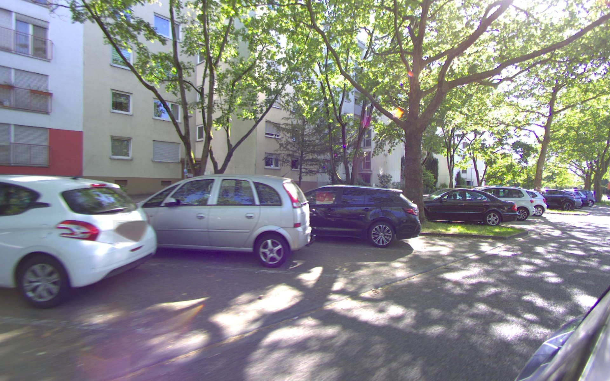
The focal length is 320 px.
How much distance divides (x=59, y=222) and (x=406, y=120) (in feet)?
32.6

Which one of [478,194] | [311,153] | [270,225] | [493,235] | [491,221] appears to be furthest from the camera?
[311,153]

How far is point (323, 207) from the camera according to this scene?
310 inches

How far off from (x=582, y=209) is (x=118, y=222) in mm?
30794

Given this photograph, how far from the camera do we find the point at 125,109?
2011 centimetres

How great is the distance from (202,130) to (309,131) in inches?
374

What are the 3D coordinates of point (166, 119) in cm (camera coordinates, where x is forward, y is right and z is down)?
(2183, -935, -450)

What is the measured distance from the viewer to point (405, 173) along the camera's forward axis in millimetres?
10915

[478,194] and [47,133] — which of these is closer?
[478,194]

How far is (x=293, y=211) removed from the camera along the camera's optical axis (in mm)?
5615

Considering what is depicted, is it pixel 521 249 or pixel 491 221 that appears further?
pixel 491 221

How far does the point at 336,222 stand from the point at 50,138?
1761 cm

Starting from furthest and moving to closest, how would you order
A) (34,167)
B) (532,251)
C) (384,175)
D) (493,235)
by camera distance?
1. (384,175)
2. (34,167)
3. (493,235)
4. (532,251)

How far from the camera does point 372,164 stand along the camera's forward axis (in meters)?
39.3

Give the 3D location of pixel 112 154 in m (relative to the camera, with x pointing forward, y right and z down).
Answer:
(19.72, -11.78, -1.97)

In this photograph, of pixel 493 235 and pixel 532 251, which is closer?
pixel 532 251

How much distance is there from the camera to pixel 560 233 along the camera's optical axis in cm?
1093

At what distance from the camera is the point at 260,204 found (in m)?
5.66

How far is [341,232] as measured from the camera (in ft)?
25.8

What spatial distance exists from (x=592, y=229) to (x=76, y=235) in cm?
1612

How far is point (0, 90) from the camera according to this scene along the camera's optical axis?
619 inches

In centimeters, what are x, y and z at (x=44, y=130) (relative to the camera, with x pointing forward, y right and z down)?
(1703, -1385, -296)

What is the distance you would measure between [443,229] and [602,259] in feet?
11.8
